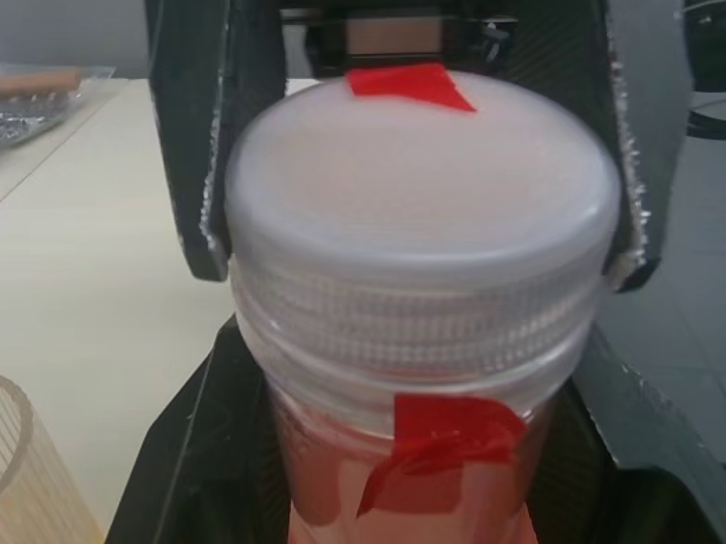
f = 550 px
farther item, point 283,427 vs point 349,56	Point 349,56.
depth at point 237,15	6.1 cm.
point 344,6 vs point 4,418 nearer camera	Point 344,6.
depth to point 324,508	6.6 cm.
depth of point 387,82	6.0 cm.
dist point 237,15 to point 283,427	4.8 cm.
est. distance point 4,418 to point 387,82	17.0 cm.
